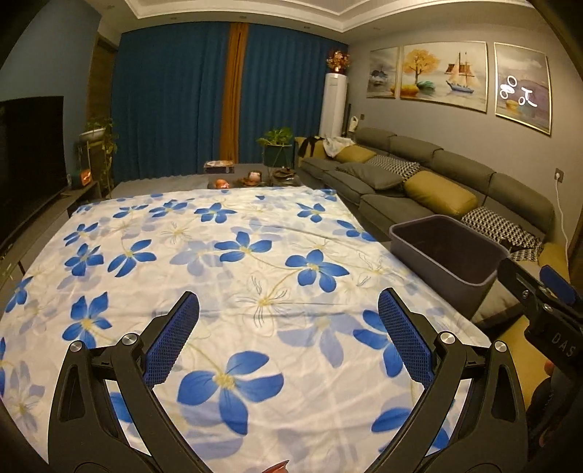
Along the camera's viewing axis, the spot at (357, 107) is 2.84 meters out.
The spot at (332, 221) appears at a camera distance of 0.50 meters.
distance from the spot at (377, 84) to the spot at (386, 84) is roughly 0.17 meters
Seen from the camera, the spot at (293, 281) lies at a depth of 0.31 meters.
